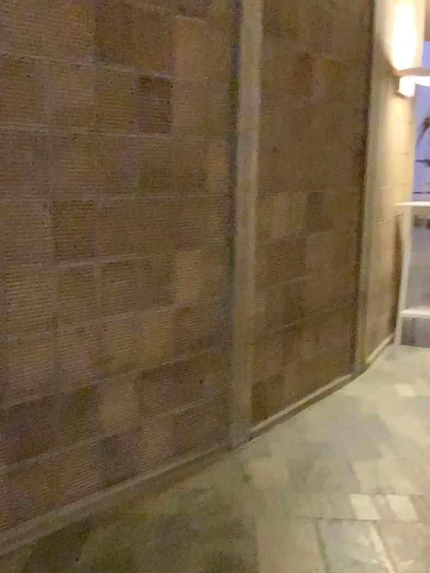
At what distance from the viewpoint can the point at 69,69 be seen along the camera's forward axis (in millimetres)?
3365

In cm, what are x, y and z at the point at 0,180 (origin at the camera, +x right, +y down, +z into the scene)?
(-76, -38, 312)

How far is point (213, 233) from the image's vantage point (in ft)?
14.0

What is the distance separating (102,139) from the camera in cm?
355

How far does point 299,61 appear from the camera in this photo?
483 centimetres

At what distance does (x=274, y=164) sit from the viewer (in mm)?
4739

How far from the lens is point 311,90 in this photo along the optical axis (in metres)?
4.96

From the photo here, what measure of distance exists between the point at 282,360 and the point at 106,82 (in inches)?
81.4

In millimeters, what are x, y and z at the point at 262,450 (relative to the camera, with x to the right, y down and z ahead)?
(245, 847, 4450)

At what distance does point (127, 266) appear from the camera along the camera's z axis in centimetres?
375

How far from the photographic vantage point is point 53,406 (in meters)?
3.43

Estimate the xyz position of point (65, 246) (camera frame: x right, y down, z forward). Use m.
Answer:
(-0.58, -0.16, 3.42)

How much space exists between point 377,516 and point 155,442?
3.47 feet

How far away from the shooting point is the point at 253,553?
10.7 ft
